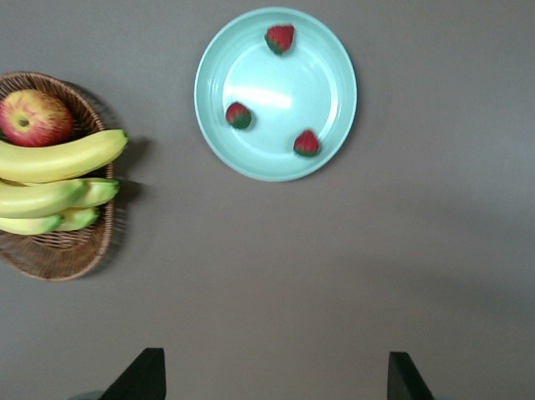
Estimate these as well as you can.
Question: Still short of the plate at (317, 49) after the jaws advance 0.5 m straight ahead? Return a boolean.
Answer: False

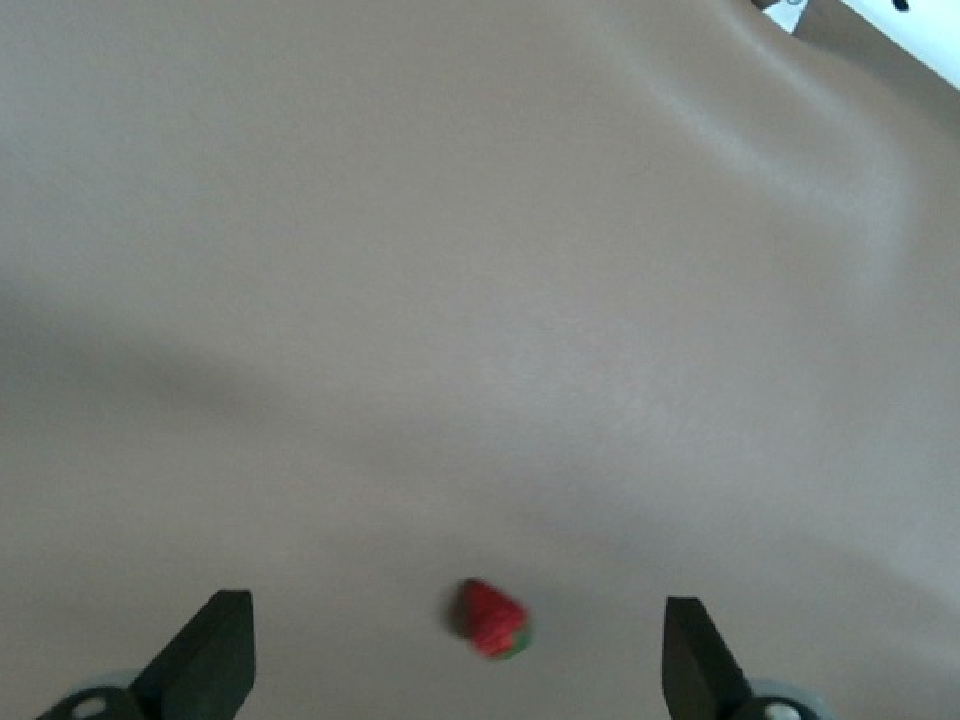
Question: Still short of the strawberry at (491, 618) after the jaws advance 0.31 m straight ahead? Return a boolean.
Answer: False

